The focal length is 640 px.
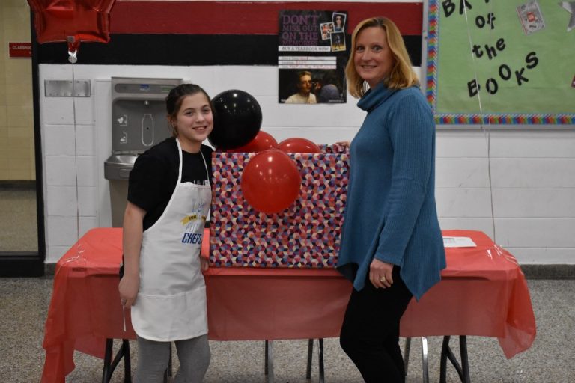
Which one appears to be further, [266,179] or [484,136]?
[484,136]

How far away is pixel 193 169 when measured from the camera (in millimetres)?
1972

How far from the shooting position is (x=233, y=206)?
81.8 inches

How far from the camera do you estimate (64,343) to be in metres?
2.18

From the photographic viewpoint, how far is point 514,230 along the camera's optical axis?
13.9 ft

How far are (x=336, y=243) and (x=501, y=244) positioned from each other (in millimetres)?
2470

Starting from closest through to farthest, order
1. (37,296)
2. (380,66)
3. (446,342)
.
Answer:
(380,66) → (446,342) → (37,296)

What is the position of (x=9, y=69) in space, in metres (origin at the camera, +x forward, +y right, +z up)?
(4.12, -1.79, 0.78)

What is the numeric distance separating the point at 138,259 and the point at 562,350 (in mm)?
2206

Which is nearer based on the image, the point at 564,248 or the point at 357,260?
the point at 357,260

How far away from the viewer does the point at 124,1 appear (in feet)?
12.8

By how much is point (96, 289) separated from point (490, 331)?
136cm

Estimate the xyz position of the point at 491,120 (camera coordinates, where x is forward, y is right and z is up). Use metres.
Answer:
(4.07, 1.30, 0.45)

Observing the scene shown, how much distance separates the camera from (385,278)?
1798mm

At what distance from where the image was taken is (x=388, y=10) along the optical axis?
3994mm

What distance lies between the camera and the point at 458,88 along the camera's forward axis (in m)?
4.02

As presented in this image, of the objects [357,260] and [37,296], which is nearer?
[357,260]

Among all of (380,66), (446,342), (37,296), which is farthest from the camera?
(37,296)

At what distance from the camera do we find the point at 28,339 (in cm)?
313

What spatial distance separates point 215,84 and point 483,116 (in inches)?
67.3

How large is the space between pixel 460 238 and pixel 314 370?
0.91 meters

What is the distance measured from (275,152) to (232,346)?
4.76 ft

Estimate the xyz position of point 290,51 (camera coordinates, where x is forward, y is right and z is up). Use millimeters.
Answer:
(3959, 21, 870)
